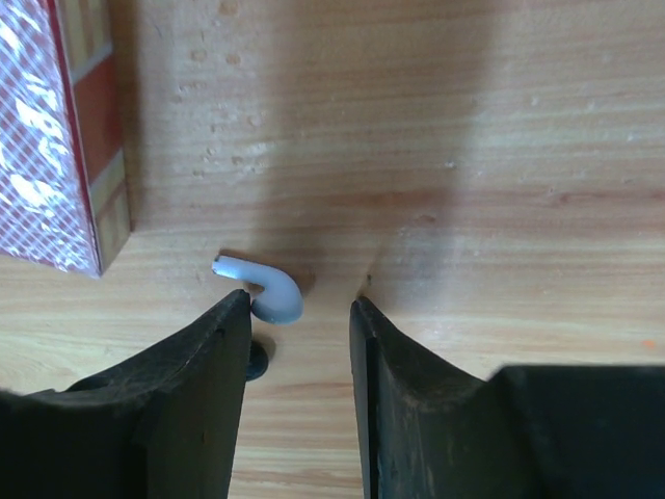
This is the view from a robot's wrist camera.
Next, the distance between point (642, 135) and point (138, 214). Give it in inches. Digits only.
5.3
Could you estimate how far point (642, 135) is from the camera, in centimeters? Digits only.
10.3
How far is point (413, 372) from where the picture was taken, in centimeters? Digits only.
8.0
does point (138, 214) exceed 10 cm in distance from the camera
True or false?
True
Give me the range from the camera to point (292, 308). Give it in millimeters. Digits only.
153
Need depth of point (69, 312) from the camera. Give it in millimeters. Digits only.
171
